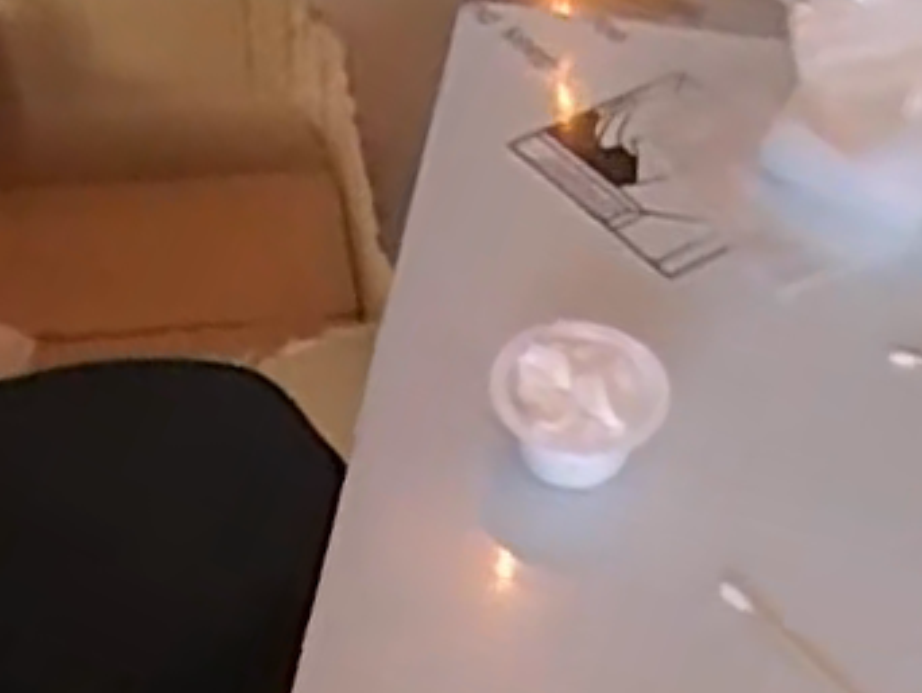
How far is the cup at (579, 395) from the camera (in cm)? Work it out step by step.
Edges: (488, 396), (671, 396)
True span ≈ 5.6 cm
Apparent span = 671 − 488 = 183 px
Focal length ≈ 1610 px
Distance = focal length × true span ÷ apparent span = 1610 × 5.6 ÷ 183 = 49.3 cm
